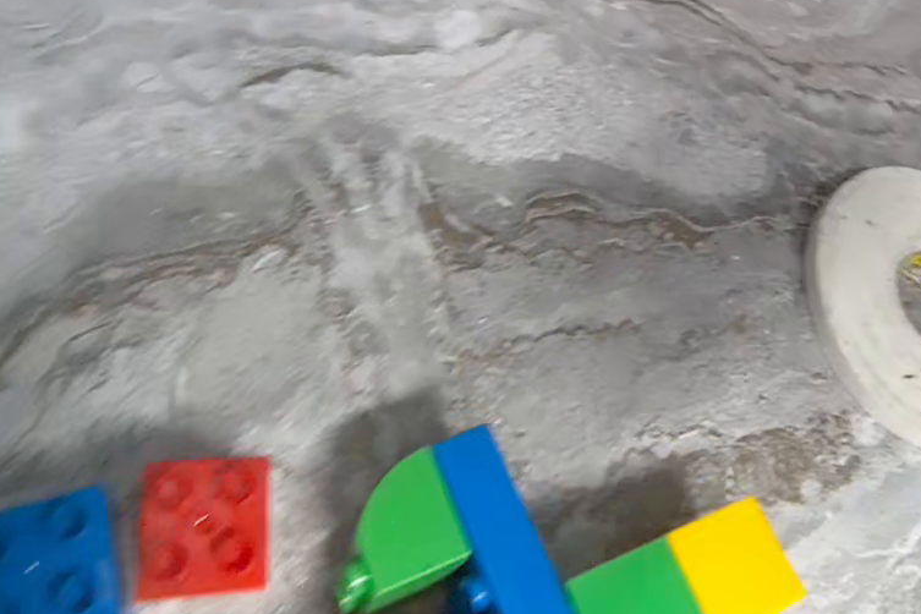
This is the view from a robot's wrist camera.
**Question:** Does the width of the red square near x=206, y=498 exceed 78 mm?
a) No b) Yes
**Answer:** a)

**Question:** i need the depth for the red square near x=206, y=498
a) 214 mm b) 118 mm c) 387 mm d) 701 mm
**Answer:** a)

